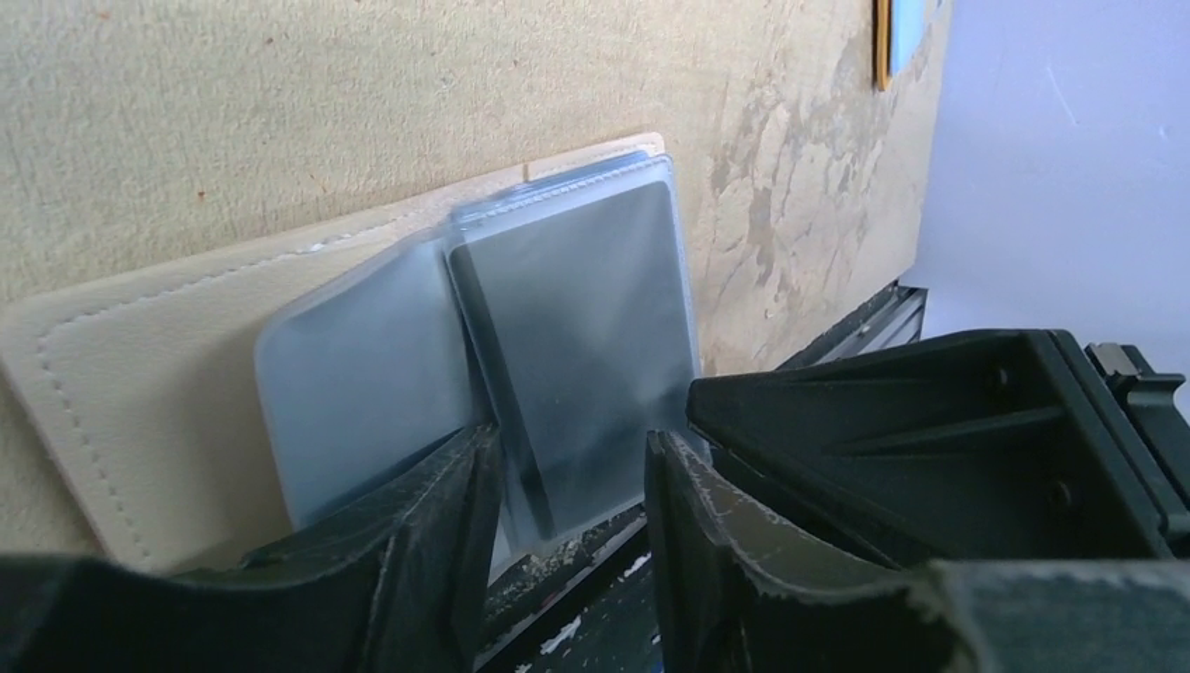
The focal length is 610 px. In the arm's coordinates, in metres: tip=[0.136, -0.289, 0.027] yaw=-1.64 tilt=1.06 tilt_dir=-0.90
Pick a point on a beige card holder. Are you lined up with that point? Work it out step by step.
Beige card holder: pixel (125, 349)
Where the gripper would land, going straight down: (560, 437)
Offset right in the image ~ -0.081 m
Offset up in the image ~ 0.035 m
Image right, in the arm's axes = (cos(yaw), sin(yaw)) = (cos(-1.64), sin(-1.64)) = (-0.069, -0.998)
Image up, in the arm's axes = (-sin(yaw), cos(yaw)) = (0.998, -0.069)
Move = offset right * image right + offset up * image up = -0.081 * (-0.069, -0.998) + 0.035 * (0.998, -0.069) = (0.041, 0.078) m
New position = tip + move = (0.136, -0.289) + (0.041, 0.078) = (0.177, -0.211) m
Length of the move = sqrt(0.041**2 + 0.078**2) = 0.088 m
Lined up (within 0.02 m)? 0.088 >= 0.02, so no
